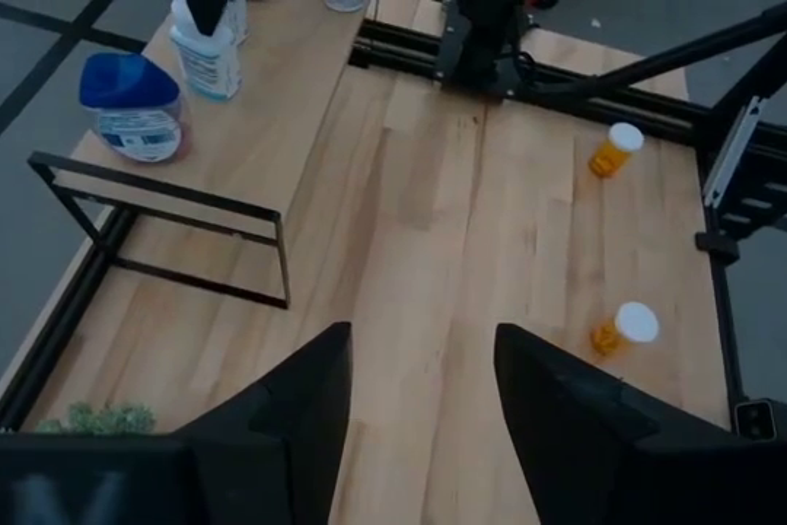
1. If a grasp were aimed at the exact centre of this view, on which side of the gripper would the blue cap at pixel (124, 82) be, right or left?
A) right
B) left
B
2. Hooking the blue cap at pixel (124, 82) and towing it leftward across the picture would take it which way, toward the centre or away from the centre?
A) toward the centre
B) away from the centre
B
